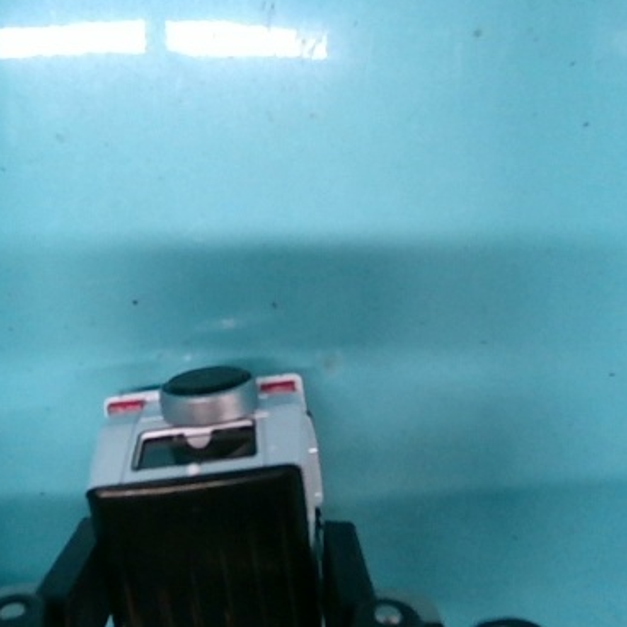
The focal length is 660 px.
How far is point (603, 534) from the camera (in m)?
0.194
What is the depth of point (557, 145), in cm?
16.9
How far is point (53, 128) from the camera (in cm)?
16.3
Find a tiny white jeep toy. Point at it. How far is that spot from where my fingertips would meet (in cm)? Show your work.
Where the fingertips would meet: at (221, 558), depth: about 16.4 cm
Tiny white jeep toy: at (203, 563), depth: about 13.3 cm
Ahead = object depth - fingertip depth = 13.3 - 16.4 = -3.1 cm
Right of the fingertips: about -0.2 cm
Down from the fingertips: about -1.0 cm
Straight-line distance = sqrt(ahead^2 + right^2 + down^2) = sqrt((-3.1)^2 + (-0.2)^2 + (-1.0)^2) = 3.3 cm
